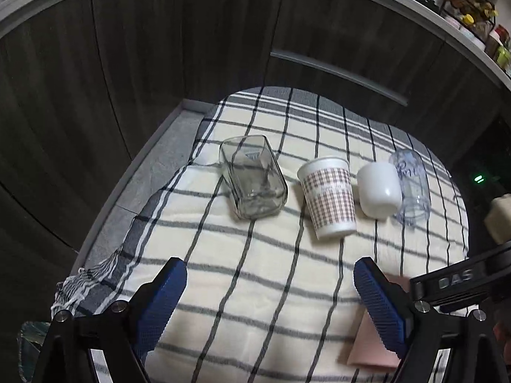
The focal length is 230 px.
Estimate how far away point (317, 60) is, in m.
0.73
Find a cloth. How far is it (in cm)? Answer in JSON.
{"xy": [255, 345], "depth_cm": 20.4}
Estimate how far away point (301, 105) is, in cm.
44.6
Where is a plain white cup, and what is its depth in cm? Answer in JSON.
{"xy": [378, 183], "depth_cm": 29.0}
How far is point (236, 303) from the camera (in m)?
0.23
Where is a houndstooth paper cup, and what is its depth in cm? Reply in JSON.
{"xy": [325, 178], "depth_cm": 26.9}
